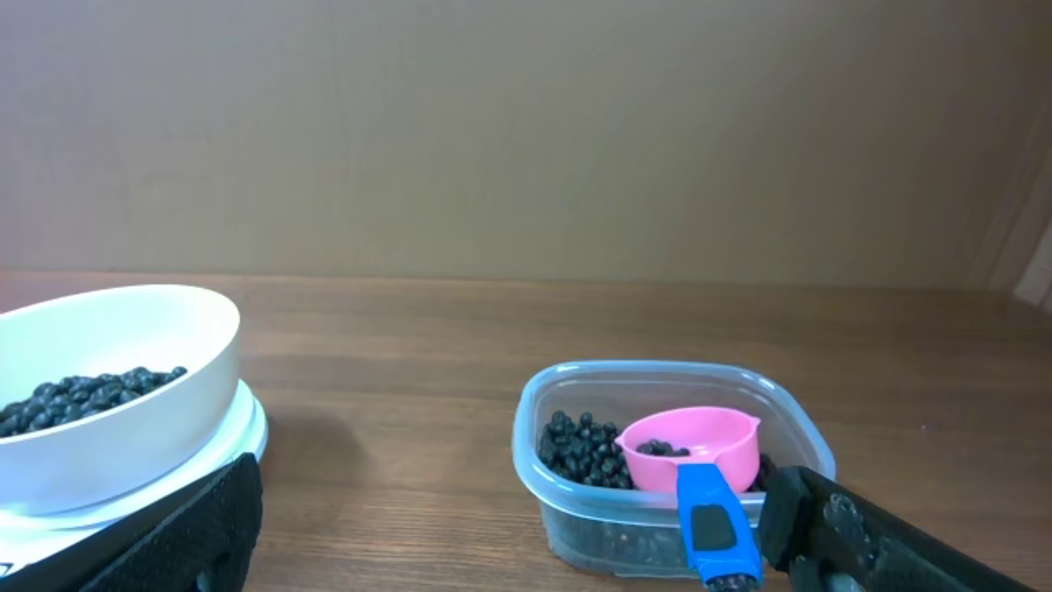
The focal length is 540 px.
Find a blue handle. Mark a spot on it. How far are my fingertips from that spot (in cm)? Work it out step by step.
Where the fingertips would meet: pixel (519, 490), depth ≈ 9.5 cm
Blue handle: pixel (714, 520), depth ≈ 20.5 cm
Forward = object depth − fingertip depth = 20.5 − 9.5 = 11.0 cm
Right of the fingertips ≈ 7.5 cm
Down from the fingertips ≈ 5.2 cm
Straight-line distance = √(forward² + right² + down²) = √(11.0² + 7.5² + 5.2²) = 14.3 cm
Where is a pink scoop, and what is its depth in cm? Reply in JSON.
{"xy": [710, 430], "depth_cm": 32.2}
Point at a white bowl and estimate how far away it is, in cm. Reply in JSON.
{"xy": [158, 328], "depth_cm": 37.4}
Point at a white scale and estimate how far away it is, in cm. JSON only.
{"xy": [35, 535], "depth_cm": 27.0}
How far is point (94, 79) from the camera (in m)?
0.56
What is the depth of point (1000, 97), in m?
0.53
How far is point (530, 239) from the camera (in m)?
0.62
